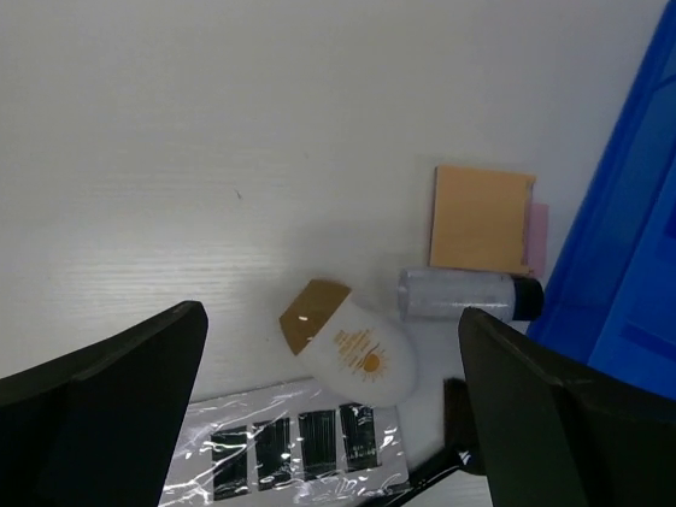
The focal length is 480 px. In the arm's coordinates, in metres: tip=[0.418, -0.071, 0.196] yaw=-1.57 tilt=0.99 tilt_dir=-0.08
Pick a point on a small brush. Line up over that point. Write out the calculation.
Small brush: at (459, 455)
Going straight down, the gripper lands at: (312, 313)
Error right in the image ~ 0.101 m
Error up in the image ~ -0.095 m
Image right, in the arm's axes = (cos(yaw), sin(yaw)) = (cos(-1.57), sin(-1.57)) = (0.001, -1.000)
Image up, in the arm's axes = (-sin(yaw), cos(yaw)) = (1.000, 0.001)
Move = error right * image right + error up * image up = 0.101 * (0.001, -1.000) + (-0.095) * (1.000, 0.001) = (-0.095, -0.101) m
Target = tip + move = (0.418, -0.071) + (-0.095, -0.101) = (0.323, -0.172) m
Length of the move = sqrt((-0.095)**2 + (-0.101)**2) = 0.139 m
Lined up to begin with (within 0.02 m)? 0.139 >= 0.02, so no
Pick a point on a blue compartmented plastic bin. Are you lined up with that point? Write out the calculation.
Blue compartmented plastic bin: at (665, 266)
Going straight down, the gripper lands at: (312, 313)
Error right in the image ~ 0.257 m
Error up in the image ~ 0.035 m
Image right, in the arm's axes = (cos(yaw), sin(yaw)) = (cos(-1.57), sin(-1.57)) = (0.001, -1.000)
Image up, in the arm's axes = (-sin(yaw), cos(yaw)) = (1.000, 0.001)
Move = error right * image right + error up * image up = 0.257 * (0.001, -1.000) + 0.035 * (1.000, 0.001) = (0.035, -0.257) m
Target = tip + move = (0.418, -0.071) + (0.035, -0.257) = (0.453, -0.328) m
Length of the move = sqrt(0.035**2 + (-0.257)**2) = 0.259 m
Lined up (within 0.02 m)? 0.259 >= 0.02, so no
